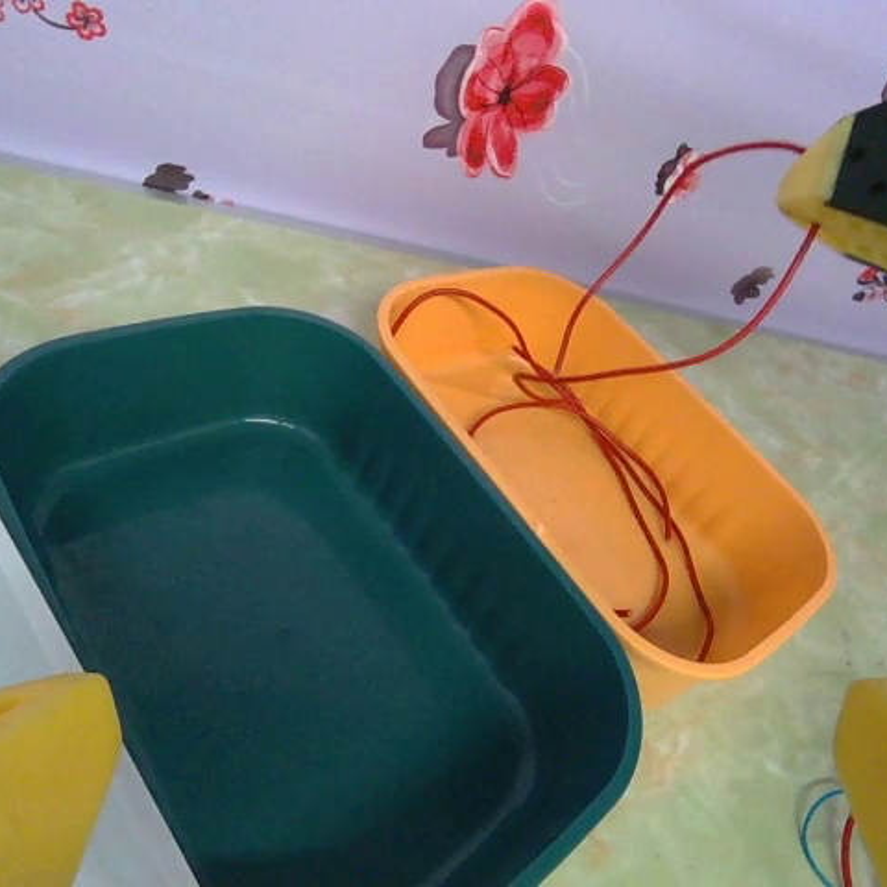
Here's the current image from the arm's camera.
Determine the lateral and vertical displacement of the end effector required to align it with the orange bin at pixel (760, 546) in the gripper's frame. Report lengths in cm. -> Shift 15.2 cm right and 16.6 cm down.
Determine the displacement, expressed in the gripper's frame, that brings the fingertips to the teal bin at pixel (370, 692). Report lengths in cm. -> Move 4.2 cm left, 15.3 cm down and 13.3 cm forward.
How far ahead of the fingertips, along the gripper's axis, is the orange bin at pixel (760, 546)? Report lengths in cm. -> Approx. 24.7 cm.
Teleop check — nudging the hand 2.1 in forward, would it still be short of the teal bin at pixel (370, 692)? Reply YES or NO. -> YES
